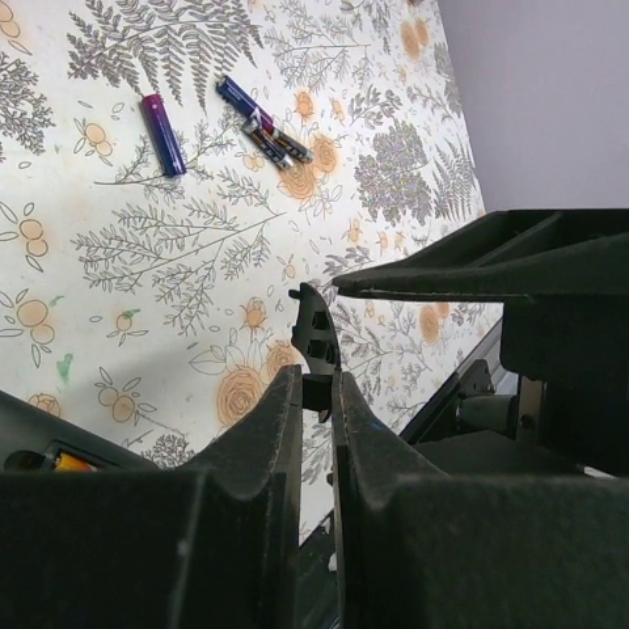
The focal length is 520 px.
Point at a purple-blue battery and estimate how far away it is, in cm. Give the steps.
Pixel: (168, 151)
Edge pixels: (148, 96), (176, 174)
Span in the image = sqrt((176 - 148)^2 + (174 - 96)^2) = 83 px
Real span ≈ 4.1 cm
Distance = focal length * real span / span in the image = 520 * 4.1 / 83 = 25.7 cm
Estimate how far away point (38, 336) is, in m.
0.220
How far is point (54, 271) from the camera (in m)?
0.228
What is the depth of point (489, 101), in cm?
66.9
